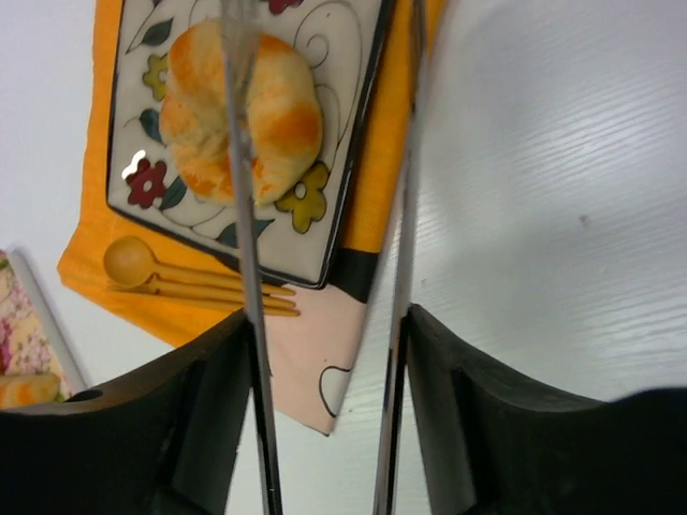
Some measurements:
Input: How far from the camera would you say the plate seen at column 344, row 140 is in inches? Number only.
Output: 9.7
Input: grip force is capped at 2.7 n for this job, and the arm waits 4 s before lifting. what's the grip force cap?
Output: 2.7 n
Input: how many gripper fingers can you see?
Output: two
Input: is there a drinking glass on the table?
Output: no, there's no drinking glass in view.
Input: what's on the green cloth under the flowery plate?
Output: the cloth under that plate is mostly orange, not green, and it has the plate and some wooden utensils on it.
Input: I want to know how far the plate seen at column 344, row 140 is from the point at column 425, row 280. Answer in inches. Number only.
Output: 3.7
Input: Does the point at column 287, row 468 fall at a range of less than 18 inches from the camera?
Output: yes
